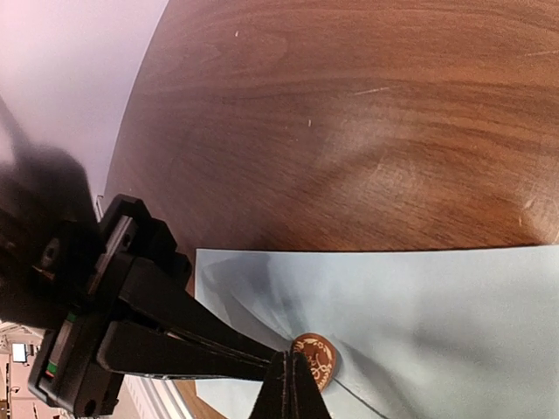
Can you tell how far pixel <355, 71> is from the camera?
The camera is 4.8 inches from pixel <355, 71>.
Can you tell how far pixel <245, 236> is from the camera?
The camera is 6.4 inches from pixel <245, 236>.
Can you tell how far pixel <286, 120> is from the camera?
The camera is 5.9 inches from pixel <286, 120>.
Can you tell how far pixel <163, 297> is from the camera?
The camera is 4.0 inches from pixel <163, 297>.
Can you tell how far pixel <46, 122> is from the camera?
The camera is 16.7 inches from pixel <46, 122>.
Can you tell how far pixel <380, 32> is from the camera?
The camera is 4.5 inches from pixel <380, 32>.
